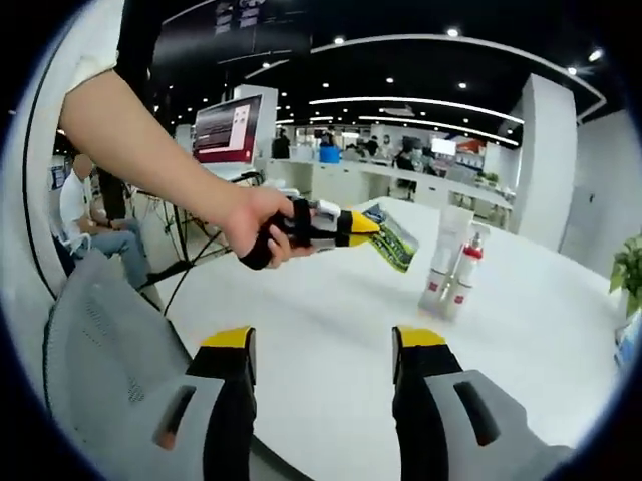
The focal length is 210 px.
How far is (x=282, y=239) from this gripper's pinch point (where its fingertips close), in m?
0.17

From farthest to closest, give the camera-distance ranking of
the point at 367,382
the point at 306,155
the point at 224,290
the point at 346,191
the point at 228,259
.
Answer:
1. the point at 306,155
2. the point at 346,191
3. the point at 228,259
4. the point at 224,290
5. the point at 367,382

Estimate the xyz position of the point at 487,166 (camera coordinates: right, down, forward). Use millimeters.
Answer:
(4242, -1817, 4057)

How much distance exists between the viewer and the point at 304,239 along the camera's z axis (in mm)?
294

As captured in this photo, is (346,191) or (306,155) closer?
(346,191)

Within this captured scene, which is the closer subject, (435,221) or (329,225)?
(329,225)

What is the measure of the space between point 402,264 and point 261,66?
453.8 centimetres

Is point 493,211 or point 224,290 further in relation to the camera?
point 493,211

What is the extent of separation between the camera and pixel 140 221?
3.955ft

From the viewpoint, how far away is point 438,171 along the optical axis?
4.09 metres

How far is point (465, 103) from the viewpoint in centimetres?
325.5

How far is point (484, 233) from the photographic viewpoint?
27.8 centimetres

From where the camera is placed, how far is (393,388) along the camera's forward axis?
0.21 metres

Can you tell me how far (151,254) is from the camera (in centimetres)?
133.1

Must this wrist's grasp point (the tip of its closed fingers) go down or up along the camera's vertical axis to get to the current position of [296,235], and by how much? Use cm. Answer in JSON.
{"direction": "up", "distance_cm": 5.7}

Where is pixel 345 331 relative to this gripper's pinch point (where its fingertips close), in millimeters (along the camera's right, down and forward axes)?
(25, 94, 185)

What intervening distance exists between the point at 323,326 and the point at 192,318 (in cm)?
22.5

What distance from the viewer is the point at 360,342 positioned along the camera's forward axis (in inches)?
11.48

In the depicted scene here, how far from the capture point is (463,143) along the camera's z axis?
420.2cm

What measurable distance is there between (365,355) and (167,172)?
34.3 centimetres

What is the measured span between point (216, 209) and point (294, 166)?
12.054ft

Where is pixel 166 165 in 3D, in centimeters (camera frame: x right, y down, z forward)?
(-16.6, -7.5, 17.0)

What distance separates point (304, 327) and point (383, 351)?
13.0cm

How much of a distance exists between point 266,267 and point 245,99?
0.55 metres

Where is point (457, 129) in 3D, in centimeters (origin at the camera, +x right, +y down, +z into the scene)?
(364.1, -289.7, 433.9)

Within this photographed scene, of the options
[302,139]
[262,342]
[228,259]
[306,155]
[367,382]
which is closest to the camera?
[367,382]

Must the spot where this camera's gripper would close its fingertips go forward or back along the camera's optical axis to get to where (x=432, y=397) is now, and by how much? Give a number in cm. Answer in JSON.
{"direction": "back", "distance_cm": 8.3}
